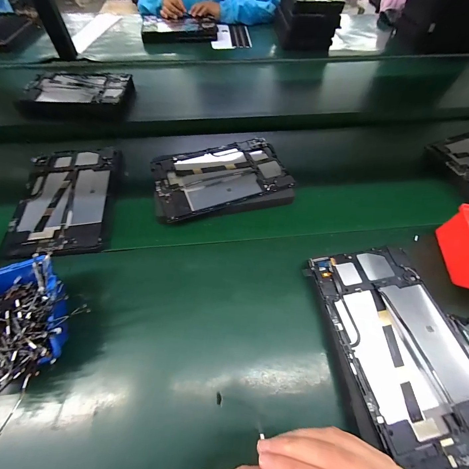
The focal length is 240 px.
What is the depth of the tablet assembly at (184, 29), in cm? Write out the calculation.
Edges: (140, 29), (217, 29)
Physical size ≈ 26.1 cm
Size in the image = 217 - 140 = 77 px
Distance from the camera = focal length * physical size / size in the image = 240 * 26.1 / 77 = 81.4 cm
